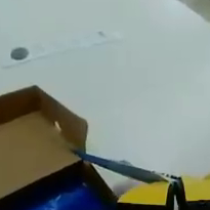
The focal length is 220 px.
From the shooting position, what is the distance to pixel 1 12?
52.0cm

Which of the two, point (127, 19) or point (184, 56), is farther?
point (127, 19)

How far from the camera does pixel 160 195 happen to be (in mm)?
92

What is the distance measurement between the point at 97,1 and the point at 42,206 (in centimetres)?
61.9

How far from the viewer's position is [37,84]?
0.39 metres

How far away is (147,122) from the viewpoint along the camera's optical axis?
1.225 ft

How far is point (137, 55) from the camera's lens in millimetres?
495

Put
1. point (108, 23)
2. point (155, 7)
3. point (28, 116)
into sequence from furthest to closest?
point (155, 7) > point (108, 23) > point (28, 116)

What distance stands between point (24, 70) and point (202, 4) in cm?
354.0

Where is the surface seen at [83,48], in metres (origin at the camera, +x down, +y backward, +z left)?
(-0.123, -0.477, 0.052)

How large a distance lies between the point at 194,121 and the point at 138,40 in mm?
263

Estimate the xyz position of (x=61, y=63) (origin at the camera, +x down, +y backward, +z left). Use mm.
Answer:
(-82, -435, 90)

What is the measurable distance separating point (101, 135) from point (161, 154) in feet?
0.32

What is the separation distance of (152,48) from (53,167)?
16.25 inches

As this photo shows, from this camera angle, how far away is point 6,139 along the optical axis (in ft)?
0.88

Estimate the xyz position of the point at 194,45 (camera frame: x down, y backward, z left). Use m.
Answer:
(-0.174, -0.578, -0.255)

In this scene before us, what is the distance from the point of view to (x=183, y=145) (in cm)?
35.1

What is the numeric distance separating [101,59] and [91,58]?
2.2 cm

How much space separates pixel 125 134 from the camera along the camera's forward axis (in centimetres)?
35.1

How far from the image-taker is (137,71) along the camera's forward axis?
1.504 feet

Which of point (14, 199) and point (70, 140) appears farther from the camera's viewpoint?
point (70, 140)

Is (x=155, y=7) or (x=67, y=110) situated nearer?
(x=67, y=110)

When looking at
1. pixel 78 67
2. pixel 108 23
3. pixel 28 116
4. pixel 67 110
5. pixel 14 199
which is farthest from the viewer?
pixel 108 23
